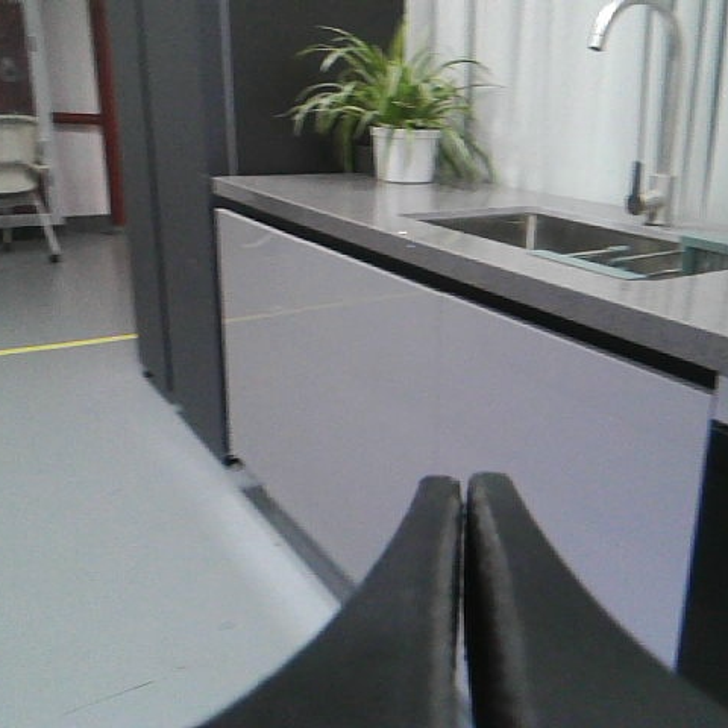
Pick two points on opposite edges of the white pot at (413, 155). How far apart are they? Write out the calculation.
True span ≈ 15.9 cm
Edges: (374, 154), (436, 156)
Apparent span = √((436 − 374)² + (156 − 154)²) = 62 px
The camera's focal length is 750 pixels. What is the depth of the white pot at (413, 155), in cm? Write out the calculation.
Distance = focal length × true span / apparent span = 750 × 15.9 / 62 = 192.3 cm
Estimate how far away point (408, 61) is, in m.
2.056
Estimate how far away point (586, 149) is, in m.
1.741
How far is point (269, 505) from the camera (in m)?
1.981
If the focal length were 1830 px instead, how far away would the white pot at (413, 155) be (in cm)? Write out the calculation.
Distance = focal length × true span / apparent span = 1830 × 15.9 / 62 = 469.3 cm
